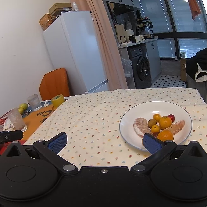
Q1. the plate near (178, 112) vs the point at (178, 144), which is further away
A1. plate near (178, 112)

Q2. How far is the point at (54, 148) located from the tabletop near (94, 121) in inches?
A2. 13.8

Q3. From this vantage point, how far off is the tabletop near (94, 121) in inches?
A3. 17.6

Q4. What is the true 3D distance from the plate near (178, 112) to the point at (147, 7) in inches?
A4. 117.1

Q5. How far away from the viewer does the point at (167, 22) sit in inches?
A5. 74.3

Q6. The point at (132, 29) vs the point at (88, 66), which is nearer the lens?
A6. point at (88, 66)

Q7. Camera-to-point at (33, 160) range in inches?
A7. 2.2

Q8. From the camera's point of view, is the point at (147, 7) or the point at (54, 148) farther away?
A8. point at (147, 7)

